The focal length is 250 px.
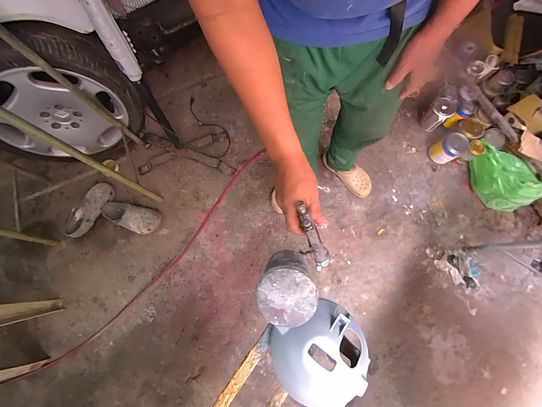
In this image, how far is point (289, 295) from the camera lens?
31.7cm

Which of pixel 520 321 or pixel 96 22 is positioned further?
pixel 520 321

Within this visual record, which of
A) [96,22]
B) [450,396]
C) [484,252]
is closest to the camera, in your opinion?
[96,22]

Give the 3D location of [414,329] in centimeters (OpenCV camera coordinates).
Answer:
(59.8, 52.5, 103.9)

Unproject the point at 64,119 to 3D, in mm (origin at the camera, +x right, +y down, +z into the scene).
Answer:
(-904, -368, 1094)

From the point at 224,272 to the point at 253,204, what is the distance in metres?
0.34

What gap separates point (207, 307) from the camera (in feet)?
3.56

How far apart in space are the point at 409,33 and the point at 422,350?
1.14 m

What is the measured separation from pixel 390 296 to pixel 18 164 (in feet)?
6.56

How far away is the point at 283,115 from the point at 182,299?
0.97 metres

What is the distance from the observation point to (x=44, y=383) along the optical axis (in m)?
1.04

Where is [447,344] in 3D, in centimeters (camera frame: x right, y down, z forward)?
(71.6, 57.3, 101.4)

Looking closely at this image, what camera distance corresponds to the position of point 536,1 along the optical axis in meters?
1.13

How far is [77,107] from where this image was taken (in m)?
1.12

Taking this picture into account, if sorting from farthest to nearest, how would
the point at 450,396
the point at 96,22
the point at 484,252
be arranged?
1. the point at 484,252
2. the point at 450,396
3. the point at 96,22

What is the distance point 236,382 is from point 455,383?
982 millimetres

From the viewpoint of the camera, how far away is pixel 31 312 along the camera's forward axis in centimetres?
97.0

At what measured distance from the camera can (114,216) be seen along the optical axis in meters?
1.13

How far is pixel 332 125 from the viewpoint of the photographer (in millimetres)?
1322

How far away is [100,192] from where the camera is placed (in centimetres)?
116.8

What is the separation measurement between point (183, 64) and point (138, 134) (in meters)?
0.52

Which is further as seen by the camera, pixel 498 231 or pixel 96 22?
pixel 498 231
